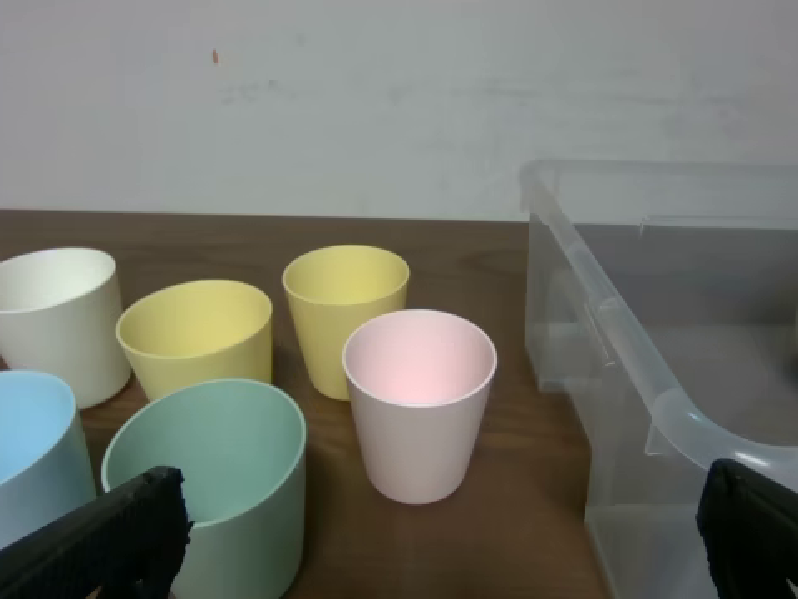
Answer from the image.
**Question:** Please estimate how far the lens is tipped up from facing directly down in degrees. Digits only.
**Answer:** 58

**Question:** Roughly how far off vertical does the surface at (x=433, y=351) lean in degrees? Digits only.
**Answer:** 7

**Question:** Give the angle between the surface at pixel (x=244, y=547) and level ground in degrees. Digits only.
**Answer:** 86

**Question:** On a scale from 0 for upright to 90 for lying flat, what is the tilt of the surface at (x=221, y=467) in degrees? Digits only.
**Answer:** 5

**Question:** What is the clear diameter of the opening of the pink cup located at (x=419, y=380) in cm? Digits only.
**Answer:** 7.1

